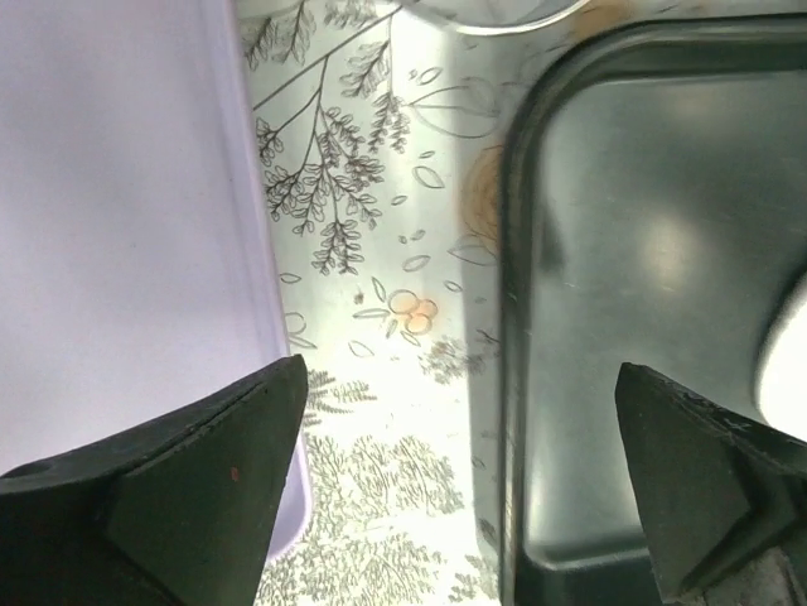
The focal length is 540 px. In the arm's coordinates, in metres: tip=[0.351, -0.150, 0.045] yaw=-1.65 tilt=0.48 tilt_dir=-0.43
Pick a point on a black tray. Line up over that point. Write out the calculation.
Black tray: pixel (716, 139)
Spot straight below the gripper: (442, 315)
Error right in the image ≈ 0.089 m
Error up in the image ≈ 0.056 m
Image right, in the arm's axes = (cos(yaw), sin(yaw)) = (cos(-1.65), sin(-1.65)) = (-0.079, -0.997)
Image up, in the arm's axes = (-sin(yaw), cos(yaw)) = (0.997, -0.079)
Move = error right × image right + error up × image up = 0.089 × (-0.079, -0.997) + 0.056 × (0.997, -0.079) = (0.049, -0.093) m
Goal = tip + move = (0.351, -0.150) + (0.049, -0.093) = (0.400, -0.243) m
Distance to move = √(0.049² + (-0.093)²) = 0.105 m
Already lined up (within 0.02 m)? 0.105 ≥ 0.02, so no
